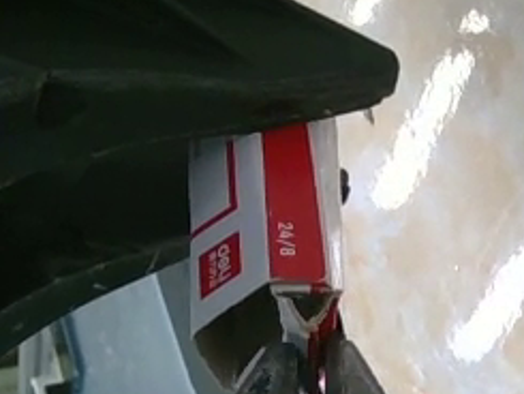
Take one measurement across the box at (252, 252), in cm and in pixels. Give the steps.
True span ≈ 2.8 cm
Edge pixels: (191, 252), (341, 252)
Span in pixels = 341 - 191 = 150 px
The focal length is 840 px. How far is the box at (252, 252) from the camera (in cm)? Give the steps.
Distance = focal length · true span / span in pixels = 840 · 2.8 / 150 = 15.7 cm
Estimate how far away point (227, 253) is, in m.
0.148
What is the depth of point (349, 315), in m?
0.306
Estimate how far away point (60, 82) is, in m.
0.128
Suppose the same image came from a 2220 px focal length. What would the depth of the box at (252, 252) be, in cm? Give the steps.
Distance = focal length · true span / span in pixels = 2220 · 2.8 / 150 = 41.4 cm
